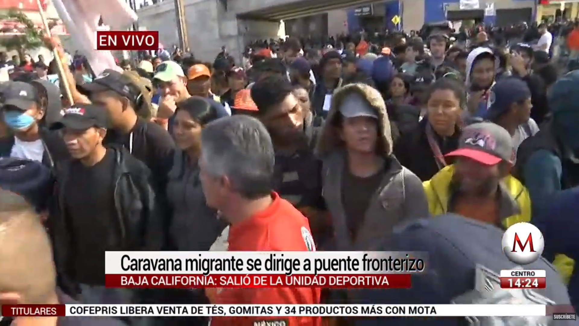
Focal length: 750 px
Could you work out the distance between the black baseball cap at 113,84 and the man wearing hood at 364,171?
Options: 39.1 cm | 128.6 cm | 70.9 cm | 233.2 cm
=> 128.6 cm
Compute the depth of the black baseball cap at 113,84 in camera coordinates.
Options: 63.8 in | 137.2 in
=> 137.2 in
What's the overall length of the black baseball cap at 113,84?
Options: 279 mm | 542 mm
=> 279 mm
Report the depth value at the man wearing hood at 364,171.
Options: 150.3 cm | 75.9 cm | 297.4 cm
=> 297.4 cm
